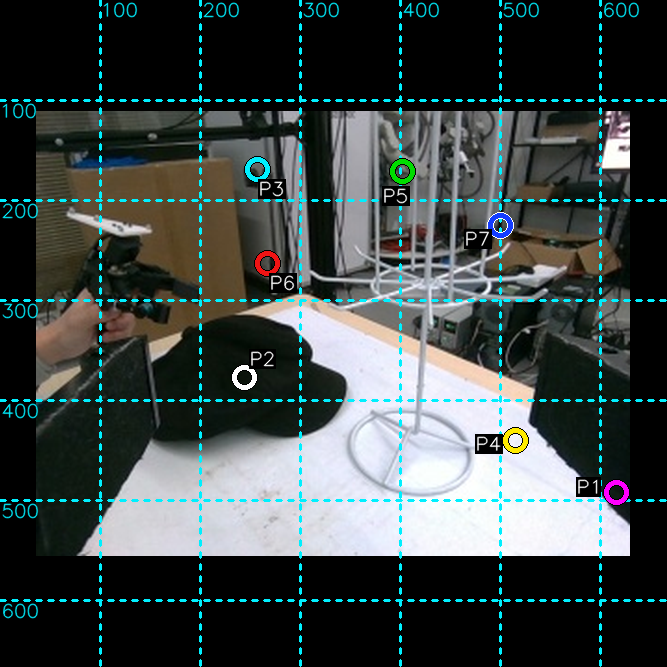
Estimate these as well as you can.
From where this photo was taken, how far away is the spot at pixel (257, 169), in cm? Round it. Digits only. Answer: 246
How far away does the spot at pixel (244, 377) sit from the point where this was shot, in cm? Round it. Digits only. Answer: 46
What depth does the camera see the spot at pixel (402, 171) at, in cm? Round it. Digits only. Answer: 341
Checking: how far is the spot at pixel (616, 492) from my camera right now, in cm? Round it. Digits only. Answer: 8
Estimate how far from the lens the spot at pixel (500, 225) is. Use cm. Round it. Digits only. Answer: 376
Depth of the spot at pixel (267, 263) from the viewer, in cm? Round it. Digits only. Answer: 272
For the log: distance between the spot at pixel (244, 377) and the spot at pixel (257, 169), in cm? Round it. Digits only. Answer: 229
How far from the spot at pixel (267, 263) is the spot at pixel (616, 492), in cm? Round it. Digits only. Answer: 274
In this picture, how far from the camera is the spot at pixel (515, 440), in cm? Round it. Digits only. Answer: 48
